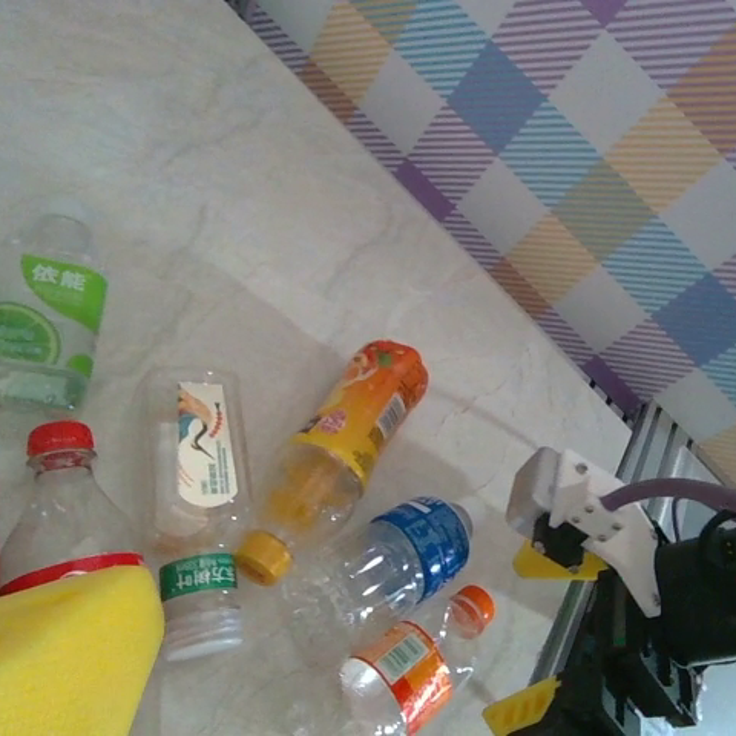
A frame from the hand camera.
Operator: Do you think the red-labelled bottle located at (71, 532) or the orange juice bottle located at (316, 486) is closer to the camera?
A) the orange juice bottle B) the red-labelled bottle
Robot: B
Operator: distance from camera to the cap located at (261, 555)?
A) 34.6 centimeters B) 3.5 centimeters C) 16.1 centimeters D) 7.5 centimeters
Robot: A
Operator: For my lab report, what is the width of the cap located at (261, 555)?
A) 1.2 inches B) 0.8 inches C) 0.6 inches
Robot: A
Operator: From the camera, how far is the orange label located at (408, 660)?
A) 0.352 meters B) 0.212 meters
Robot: A
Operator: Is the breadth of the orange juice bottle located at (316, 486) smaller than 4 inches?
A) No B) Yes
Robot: B
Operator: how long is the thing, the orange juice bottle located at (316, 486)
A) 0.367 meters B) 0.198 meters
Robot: B
